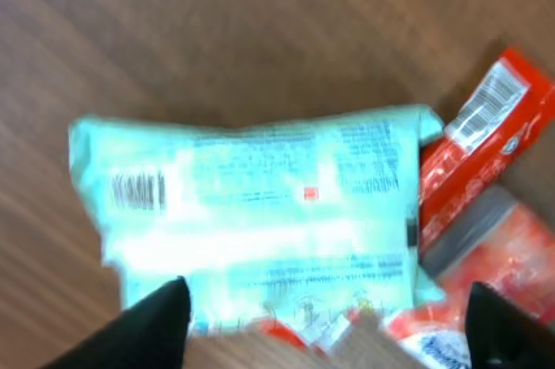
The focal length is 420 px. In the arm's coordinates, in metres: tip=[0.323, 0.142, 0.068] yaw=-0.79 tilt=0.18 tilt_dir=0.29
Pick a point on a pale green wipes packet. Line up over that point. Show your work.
Pale green wipes packet: at (267, 211)
Where the gripper would land: (316, 223)
Error right in the picture ≈ -0.016 m
Error up in the picture ≈ 0.004 m
Picture right, in the arm's axes = (cos(yaw), sin(yaw)) = (cos(-0.79), sin(-0.79)) = (0.704, -0.710)
Picture up, in the arm's axes = (-sin(yaw), cos(yaw)) = (0.710, 0.704)
Move = error right × picture right + error up × picture up = -0.016 × (0.704, -0.710) + 0.004 × (0.710, 0.704) = (-0.008, 0.014) m
Goal = tip + move = (0.323, 0.142) + (-0.008, 0.014) = (0.315, 0.156) m
Distance to move = √((-0.008)² + 0.014²) = 0.016 m
Lined up already (within 0.02 m)? 0.016 < 0.02, so yes
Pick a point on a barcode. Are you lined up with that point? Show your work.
Barcode: at (501, 91)
Where the gripper would land: (316, 223)
Error right in the picture ≈ 0.069 m
Error up in the picture ≈ 0.039 m
Picture right, in the arm's axes = (cos(yaw), sin(yaw)) = (cos(-0.79), sin(-0.79)) = (0.704, -0.710)
Picture up, in the arm's axes = (-sin(yaw), cos(yaw)) = (0.710, 0.704)
Move = error right × picture right + error up × picture up = 0.069 × (0.704, -0.710) + 0.039 × (0.710, 0.704) = (0.076, -0.022) m
Goal = tip + move = (0.323, 0.142) + (0.076, -0.022) = (0.399, 0.120) m
Distance to move = √(0.076² + (-0.022)²) = 0.079 m
Lined up (within 0.02 m)? 0.079 ≥ 0.02, so no
